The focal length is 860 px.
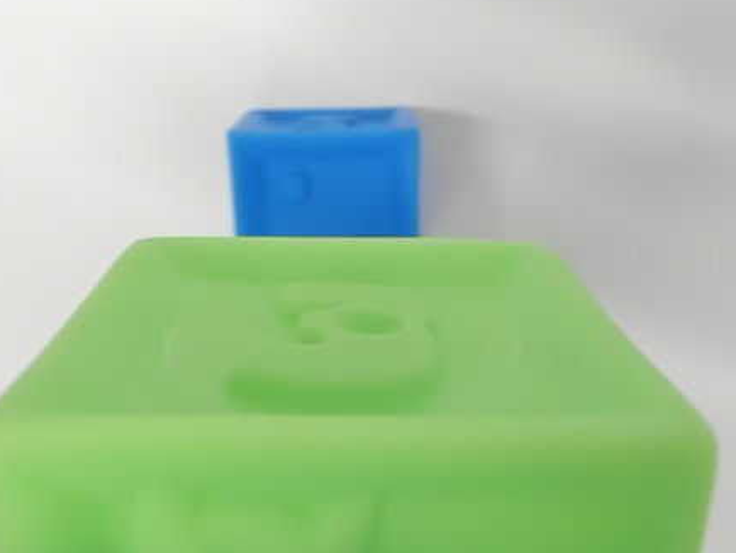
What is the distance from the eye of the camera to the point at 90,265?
303mm

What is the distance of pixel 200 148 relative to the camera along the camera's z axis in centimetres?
29.1

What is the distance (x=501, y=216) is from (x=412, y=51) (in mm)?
63

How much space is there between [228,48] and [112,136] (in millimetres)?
50

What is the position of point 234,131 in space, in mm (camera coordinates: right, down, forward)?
(-37, -41, 241)

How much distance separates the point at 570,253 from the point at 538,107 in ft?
0.170

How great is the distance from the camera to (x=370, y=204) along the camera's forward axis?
0.247 m

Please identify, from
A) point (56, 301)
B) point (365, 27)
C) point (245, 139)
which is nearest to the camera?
point (245, 139)

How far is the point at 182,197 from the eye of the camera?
29.6 cm

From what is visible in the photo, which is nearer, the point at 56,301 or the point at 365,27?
the point at 365,27

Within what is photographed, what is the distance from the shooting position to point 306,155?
0.797 ft

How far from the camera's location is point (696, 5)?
27.8 cm

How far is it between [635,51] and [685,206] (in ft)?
0.182

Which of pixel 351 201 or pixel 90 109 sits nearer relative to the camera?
pixel 351 201

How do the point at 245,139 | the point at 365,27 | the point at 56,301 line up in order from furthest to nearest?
the point at 56,301
the point at 365,27
the point at 245,139

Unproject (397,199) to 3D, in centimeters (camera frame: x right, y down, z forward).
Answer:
(0.8, -2.2, 24.6)

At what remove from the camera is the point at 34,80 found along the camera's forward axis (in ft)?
0.936

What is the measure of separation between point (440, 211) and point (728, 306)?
0.107 metres

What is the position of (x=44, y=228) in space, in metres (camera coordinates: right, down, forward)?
(-0.113, -0.017, 0.299)

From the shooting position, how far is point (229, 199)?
296 mm

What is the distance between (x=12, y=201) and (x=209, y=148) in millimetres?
71

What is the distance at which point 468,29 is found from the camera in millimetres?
280
